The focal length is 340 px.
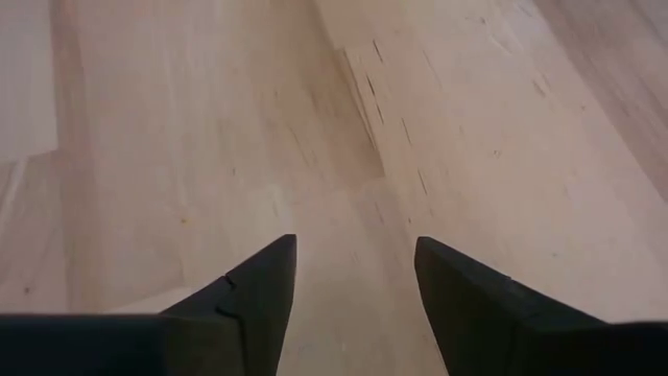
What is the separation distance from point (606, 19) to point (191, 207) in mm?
231

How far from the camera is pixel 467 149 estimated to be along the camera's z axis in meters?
0.15

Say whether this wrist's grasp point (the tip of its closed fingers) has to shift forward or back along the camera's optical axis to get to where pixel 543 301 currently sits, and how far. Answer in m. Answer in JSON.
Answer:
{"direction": "back", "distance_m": 0.044}

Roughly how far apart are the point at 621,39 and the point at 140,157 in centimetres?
24.6

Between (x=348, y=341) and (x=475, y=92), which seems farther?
(x=475, y=92)

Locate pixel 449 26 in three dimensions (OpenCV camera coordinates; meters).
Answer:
(0.062, -0.086, 0.178)

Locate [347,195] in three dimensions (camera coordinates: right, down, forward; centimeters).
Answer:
(0.7, 0.2, 14.8)

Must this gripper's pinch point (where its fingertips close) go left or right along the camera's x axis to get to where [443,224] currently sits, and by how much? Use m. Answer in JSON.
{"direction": "right", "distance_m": 0.037}

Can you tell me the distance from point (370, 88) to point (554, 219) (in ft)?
0.33

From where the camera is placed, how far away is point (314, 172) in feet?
0.50

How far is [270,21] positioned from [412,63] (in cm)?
7.8

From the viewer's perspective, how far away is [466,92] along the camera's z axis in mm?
164

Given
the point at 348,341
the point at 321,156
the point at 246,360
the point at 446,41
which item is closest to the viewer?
the point at 246,360

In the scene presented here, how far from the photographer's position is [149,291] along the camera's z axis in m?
0.14

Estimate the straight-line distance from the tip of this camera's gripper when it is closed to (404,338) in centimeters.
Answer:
4.6

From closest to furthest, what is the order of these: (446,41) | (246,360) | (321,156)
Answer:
(246,360) < (321,156) < (446,41)

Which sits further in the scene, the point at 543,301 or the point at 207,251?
the point at 207,251

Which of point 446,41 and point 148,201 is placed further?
point 446,41

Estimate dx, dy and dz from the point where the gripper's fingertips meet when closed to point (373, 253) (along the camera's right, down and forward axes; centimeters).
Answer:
(0.7, 0.7, 3.0)

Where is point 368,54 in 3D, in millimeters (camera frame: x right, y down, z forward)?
(19, -68, 172)

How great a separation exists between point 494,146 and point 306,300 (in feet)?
0.35

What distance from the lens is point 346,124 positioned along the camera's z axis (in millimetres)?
159

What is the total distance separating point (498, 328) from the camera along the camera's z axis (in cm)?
6.3

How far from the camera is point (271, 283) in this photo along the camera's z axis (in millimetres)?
76

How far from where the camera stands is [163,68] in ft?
0.56

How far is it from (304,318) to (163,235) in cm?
6.8

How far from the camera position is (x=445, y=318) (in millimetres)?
84
